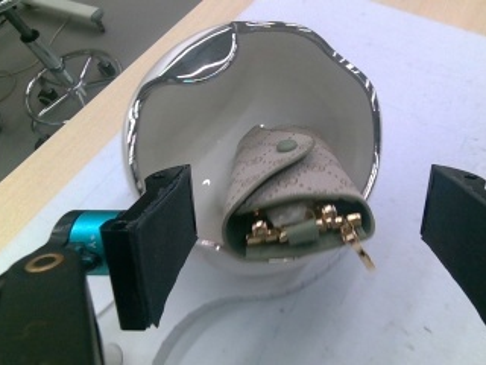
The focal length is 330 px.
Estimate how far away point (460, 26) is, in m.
0.319
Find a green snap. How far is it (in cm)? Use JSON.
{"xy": [287, 145], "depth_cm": 15.2}
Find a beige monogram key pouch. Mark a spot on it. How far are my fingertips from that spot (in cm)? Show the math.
Where the fingertips would meet: at (307, 204), depth ≈ 11.4 cm
Beige monogram key pouch: at (298, 212), depth ≈ 13.4 cm
Forward = object depth - fingertip depth = 13.4 - 11.4 = 2.0 cm
Right of the fingertips ≈ -0.2 cm
Down from the fingertips ≈ 0.5 cm
Straight-line distance = √(forward² + right² + down²) = √(2.0² + (-0.2)² + 0.5²) = 2.1 cm
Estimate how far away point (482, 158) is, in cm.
24.6
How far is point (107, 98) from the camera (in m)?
0.320
